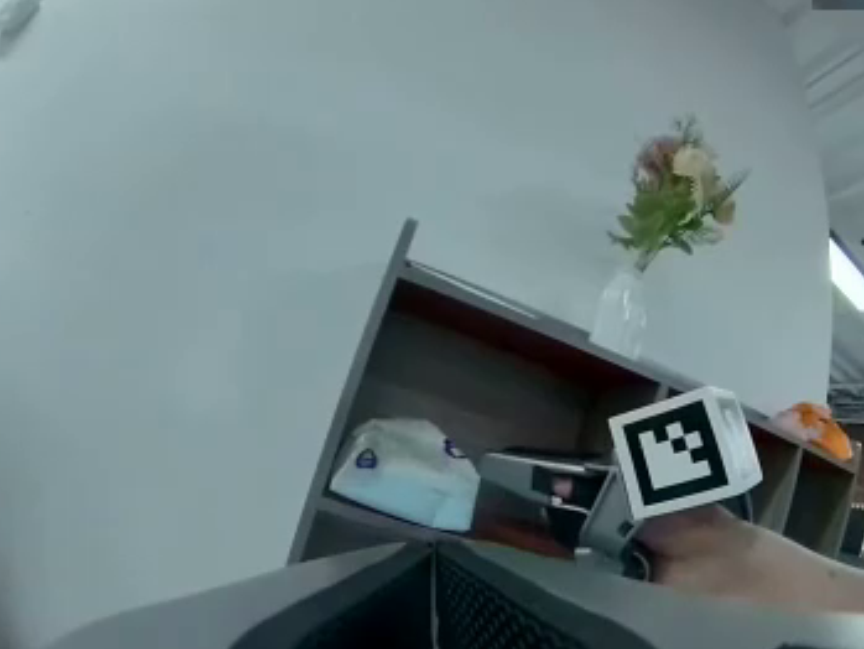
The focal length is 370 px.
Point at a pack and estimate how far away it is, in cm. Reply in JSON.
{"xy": [407, 474], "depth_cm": 31.8}
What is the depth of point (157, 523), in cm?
39.1
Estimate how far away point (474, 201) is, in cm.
50.7
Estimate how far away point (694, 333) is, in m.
0.546
